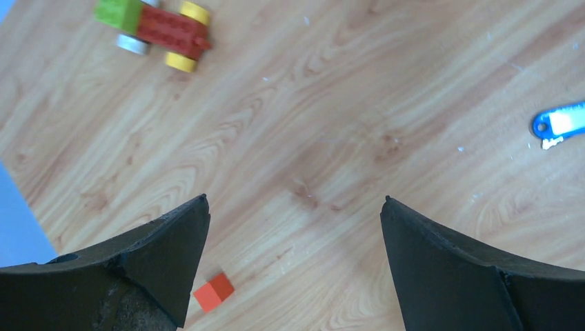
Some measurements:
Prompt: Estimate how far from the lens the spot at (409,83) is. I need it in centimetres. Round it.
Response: It's roughly 25 centimetres from the lens.

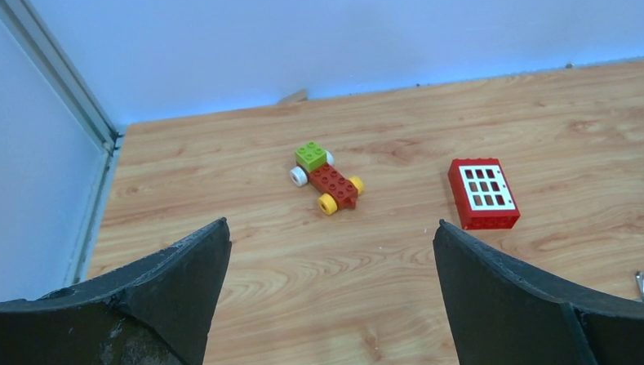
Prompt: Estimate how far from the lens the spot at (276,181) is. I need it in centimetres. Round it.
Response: It's roughly 52 centimetres from the lens.

